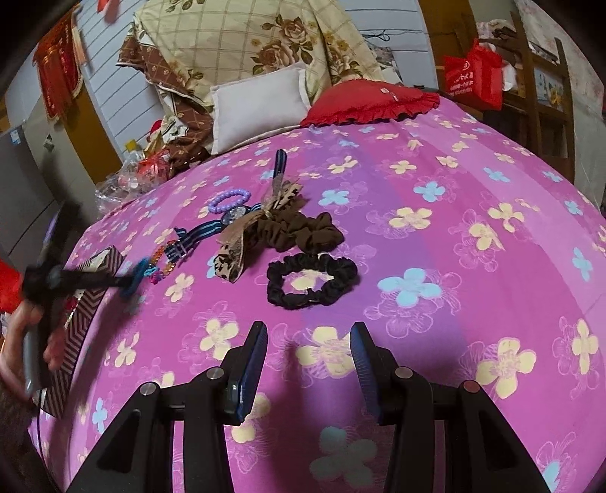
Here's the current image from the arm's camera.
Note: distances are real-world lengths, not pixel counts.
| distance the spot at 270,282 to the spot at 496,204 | 25 cm. |
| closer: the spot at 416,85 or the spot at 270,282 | The spot at 270,282. |
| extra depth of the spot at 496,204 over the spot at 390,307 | 3 cm. |
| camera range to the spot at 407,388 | 7 cm. |
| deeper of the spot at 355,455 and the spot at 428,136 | The spot at 428,136. |
